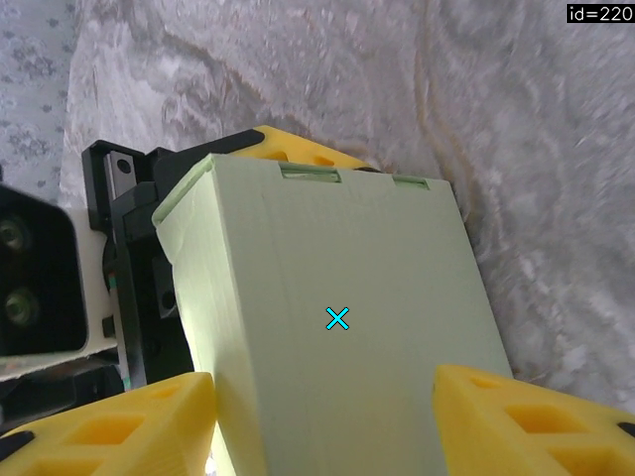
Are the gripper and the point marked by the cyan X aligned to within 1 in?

yep

